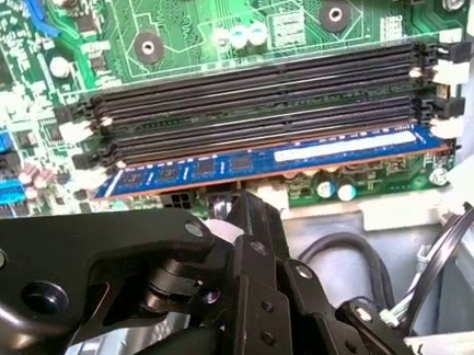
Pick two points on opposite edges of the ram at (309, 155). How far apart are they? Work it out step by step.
Physical span ≈ 13.5 cm
Edges: (98, 187), (435, 136)
Span in the image = √((435 - 98)² + (187 - 136)²) = 341 px
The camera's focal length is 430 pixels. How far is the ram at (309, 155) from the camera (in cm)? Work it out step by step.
Distance from the camera = focal length · physical span / span in the image = 430 · 13.5 / 341 = 17.0 cm
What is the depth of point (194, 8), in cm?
16.7
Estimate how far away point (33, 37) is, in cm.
17.5
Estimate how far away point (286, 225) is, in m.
0.229
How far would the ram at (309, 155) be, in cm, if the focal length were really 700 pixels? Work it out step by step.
Distance from the camera = focal length · physical span / span in the image = 700 · 13.5 / 341 = 27.7 cm
